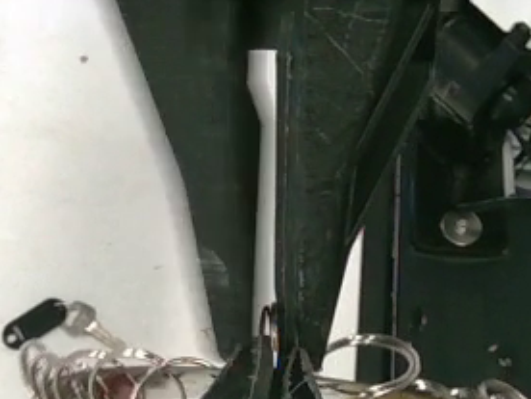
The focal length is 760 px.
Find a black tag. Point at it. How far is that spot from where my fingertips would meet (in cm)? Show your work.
Where the fingertips would meet: at (274, 362), depth ~ 14.9 cm
Black tag: at (35, 320), depth ~ 53.4 cm
Ahead = object depth - fingertip depth = 53.4 - 14.9 = 38.5 cm
Right of the fingertips ~ -18.2 cm
Down from the fingertips ~ 1.6 cm
Total distance = sqrt(ahead**2 + right**2 + down**2) = sqrt(38.5**2 + (-18.2)**2 + 1.6**2) = 42.6 cm
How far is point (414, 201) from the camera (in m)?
0.576
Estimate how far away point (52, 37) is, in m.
0.636
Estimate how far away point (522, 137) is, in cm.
60.1
